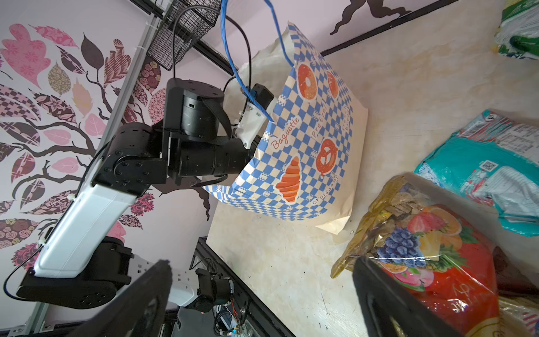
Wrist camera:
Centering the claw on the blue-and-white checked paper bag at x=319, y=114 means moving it 82 millimeters to the right and 21 millimeters up.
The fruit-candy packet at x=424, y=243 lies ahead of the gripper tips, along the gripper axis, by 114 millimeters.
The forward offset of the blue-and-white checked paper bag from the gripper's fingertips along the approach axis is 220 millimeters.
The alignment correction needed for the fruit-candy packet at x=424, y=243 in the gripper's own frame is 208 millimeters to the right and 110 millimeters down.
